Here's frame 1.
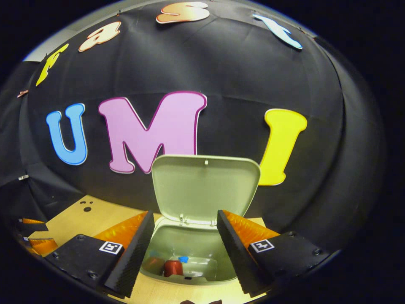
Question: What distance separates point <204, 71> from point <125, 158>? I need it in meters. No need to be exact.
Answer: 0.41

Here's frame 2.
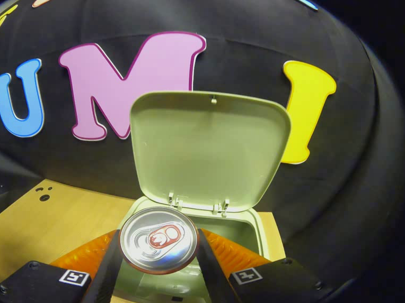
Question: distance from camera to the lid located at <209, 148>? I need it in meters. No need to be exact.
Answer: 0.21

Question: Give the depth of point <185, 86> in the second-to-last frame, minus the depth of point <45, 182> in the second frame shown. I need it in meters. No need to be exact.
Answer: -0.24

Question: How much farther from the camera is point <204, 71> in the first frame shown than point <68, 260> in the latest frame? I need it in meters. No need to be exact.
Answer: 0.25

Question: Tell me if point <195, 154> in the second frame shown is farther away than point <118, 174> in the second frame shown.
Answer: No

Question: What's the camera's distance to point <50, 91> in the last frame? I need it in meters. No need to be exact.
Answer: 0.29

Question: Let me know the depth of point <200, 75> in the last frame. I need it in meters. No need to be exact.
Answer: 0.31

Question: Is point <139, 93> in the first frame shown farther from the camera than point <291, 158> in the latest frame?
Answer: No

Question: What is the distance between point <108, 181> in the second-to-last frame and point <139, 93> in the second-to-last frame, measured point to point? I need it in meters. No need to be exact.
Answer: 0.44

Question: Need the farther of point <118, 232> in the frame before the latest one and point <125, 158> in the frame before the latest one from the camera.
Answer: point <125, 158> in the frame before the latest one

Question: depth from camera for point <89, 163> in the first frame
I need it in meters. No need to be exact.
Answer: 0.43

